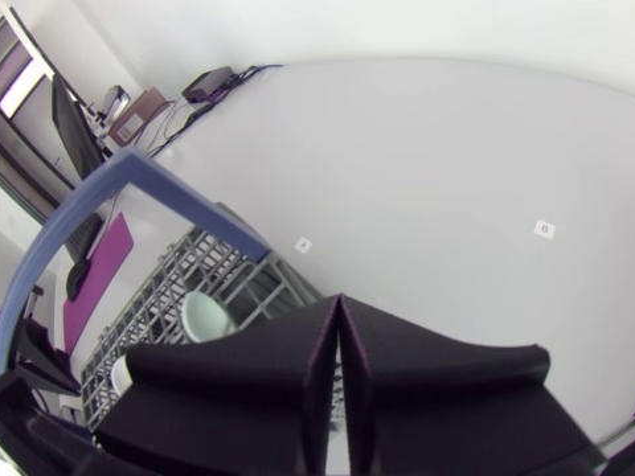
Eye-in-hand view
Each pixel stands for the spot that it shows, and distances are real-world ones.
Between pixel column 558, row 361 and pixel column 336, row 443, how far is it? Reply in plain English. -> Taking depth into account, pixel column 336, row 443 and pixel column 558, row 361 are 6.7 inches apart.
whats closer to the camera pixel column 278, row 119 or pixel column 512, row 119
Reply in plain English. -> Between pixel column 278, row 119 and pixel column 512, row 119, the one that comes first in depth is pixel column 512, row 119.
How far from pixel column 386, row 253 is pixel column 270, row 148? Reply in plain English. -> distance from pixel column 270, row 148 to pixel column 386, row 253 is roughly 11.3 inches
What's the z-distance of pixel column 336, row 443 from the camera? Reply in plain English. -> The distance from the camera to pixel column 336, row 443 is 7.4 inches.
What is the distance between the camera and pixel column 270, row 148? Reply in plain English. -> From the viewpoint of this photo, pixel column 270, row 148 is 18.2 inches away.
